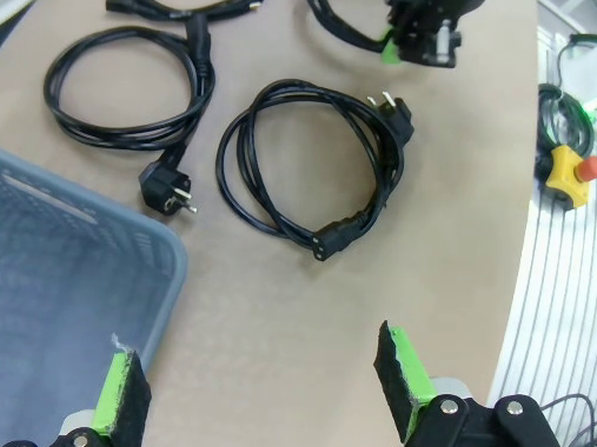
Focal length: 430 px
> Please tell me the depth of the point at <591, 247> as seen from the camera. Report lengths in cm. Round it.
About 64 centimeters.
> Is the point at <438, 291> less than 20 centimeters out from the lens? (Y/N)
N.
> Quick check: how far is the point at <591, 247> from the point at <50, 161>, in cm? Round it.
About 81 centimeters.
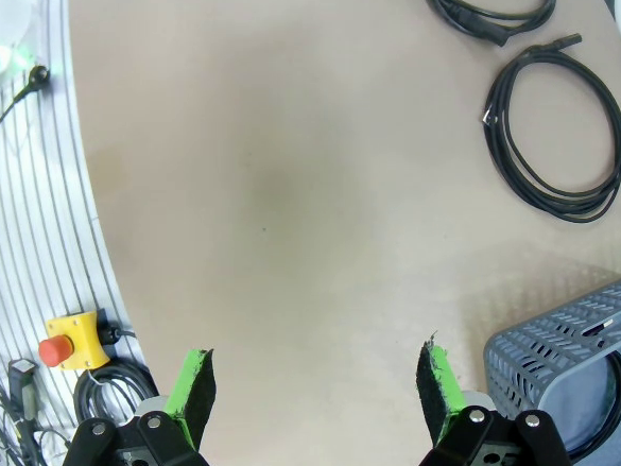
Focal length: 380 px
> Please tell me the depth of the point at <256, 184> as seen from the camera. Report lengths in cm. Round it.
About 32 centimeters.
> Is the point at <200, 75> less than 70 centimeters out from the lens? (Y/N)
Y.
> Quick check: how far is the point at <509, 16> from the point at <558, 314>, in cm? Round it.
About 29 centimeters.
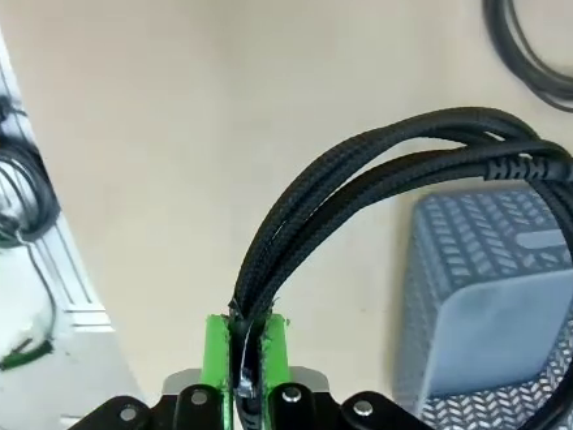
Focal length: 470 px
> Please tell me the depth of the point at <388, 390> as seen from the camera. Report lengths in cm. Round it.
About 52 centimeters.
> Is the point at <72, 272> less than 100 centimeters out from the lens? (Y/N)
Y.
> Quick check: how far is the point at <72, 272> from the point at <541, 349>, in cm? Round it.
About 63 centimeters.
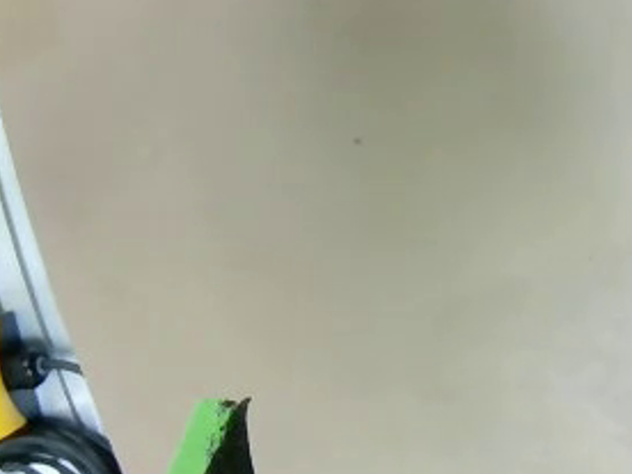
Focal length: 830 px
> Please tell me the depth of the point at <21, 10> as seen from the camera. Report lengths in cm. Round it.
About 35 centimeters.
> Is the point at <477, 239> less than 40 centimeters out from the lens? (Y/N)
Y.
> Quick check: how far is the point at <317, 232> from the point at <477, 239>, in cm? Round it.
About 6 centimeters.
